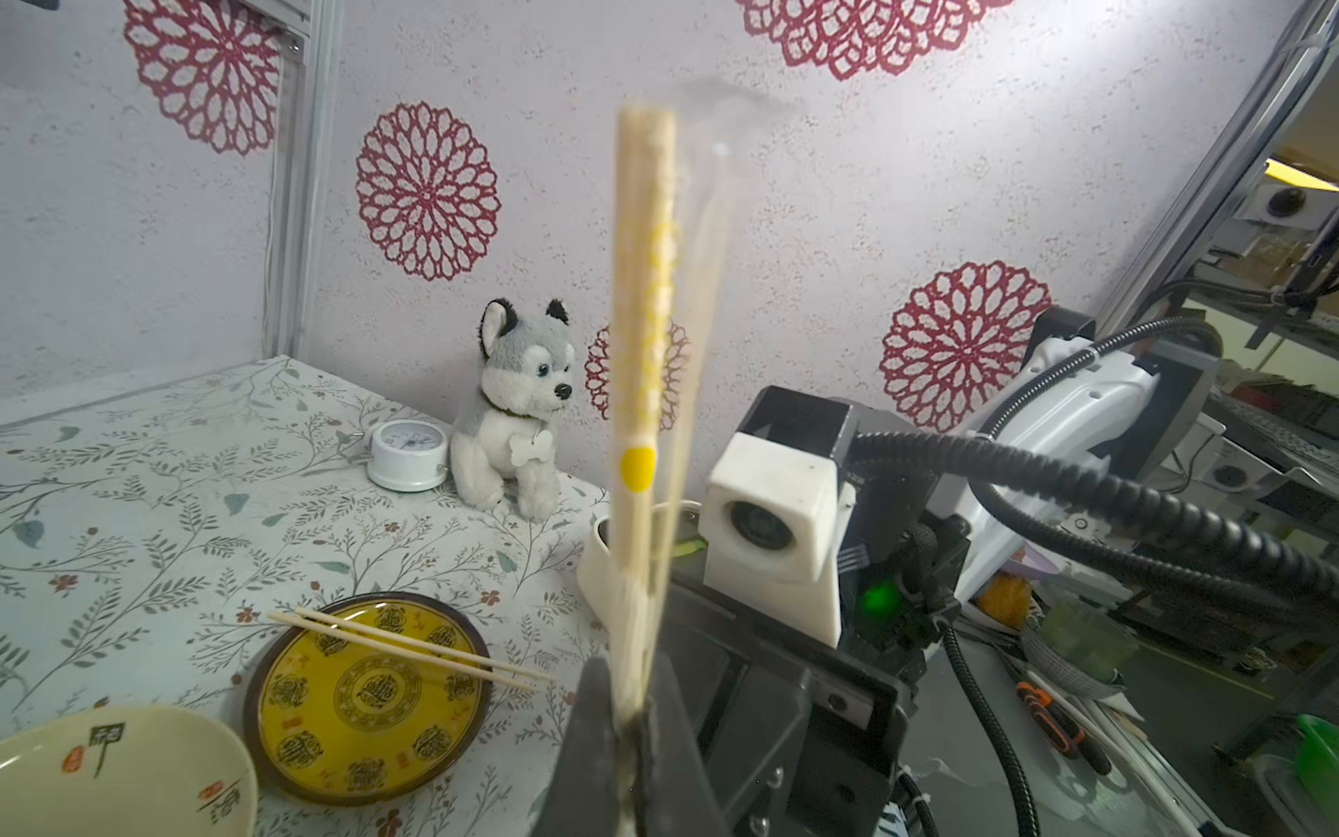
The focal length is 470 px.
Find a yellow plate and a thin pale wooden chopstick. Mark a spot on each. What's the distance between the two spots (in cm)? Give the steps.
Yellow plate: at (360, 722), depth ≈ 31.7 cm
Thin pale wooden chopstick: at (304, 612), depth ≈ 35.3 cm
Offset in the image plane ≈ 8.4 cm
Depth offset = 35.3 - 31.7 = 3.6 cm
Distance = √(offset in the image plane² + depth offset²) = √(8.4² + 3.6²) = 9.1 cm
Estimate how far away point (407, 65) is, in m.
0.598
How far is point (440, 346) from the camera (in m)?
0.705
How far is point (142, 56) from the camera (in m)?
0.460
